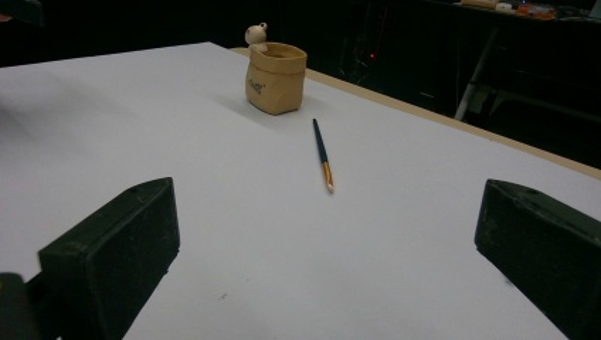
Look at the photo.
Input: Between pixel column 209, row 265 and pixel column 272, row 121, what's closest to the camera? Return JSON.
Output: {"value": "pixel column 209, row 265"}
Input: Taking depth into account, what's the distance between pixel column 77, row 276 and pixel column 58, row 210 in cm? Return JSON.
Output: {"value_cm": 23.6}
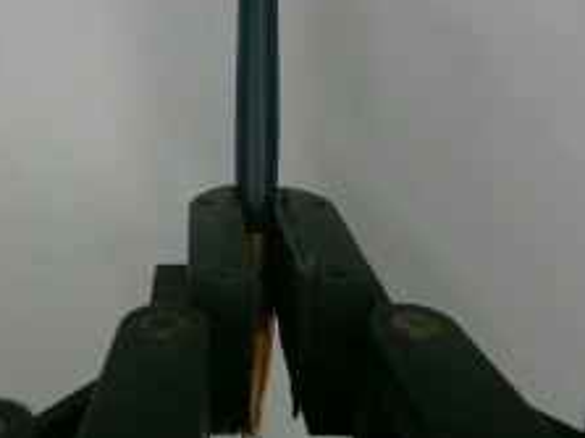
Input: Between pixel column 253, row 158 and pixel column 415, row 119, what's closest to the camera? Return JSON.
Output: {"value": "pixel column 253, row 158"}
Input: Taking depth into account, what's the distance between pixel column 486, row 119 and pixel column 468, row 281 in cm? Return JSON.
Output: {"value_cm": 4.2}
